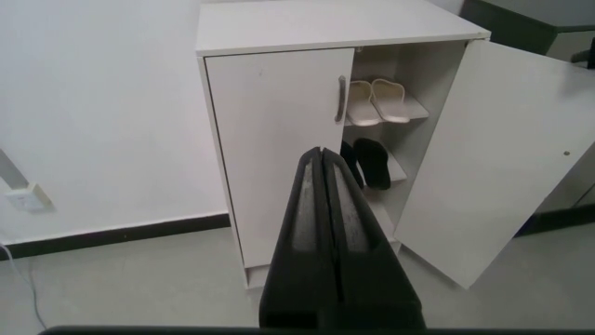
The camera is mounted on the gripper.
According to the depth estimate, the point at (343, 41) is 55.1 cm from the camera.
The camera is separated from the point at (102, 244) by 119.8 cm.
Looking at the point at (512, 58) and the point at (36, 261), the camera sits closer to the point at (512, 58).
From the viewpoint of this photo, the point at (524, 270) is 121.4 cm away.
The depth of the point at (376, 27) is 60.6 cm.
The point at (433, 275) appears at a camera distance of 118.3 cm.
